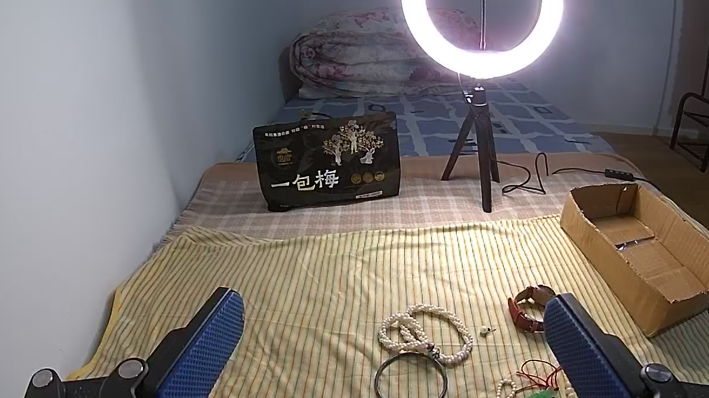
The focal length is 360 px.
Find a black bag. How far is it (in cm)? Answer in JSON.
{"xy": [328, 169], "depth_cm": 58.7}
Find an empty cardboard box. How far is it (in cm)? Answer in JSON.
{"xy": [648, 243], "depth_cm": 46.4}
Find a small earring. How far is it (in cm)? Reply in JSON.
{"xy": [485, 331], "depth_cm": 36.1}
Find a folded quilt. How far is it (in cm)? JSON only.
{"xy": [360, 55], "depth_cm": 122.9}
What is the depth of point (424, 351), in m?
0.342
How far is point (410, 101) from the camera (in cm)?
122.4
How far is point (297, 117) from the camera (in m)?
1.118
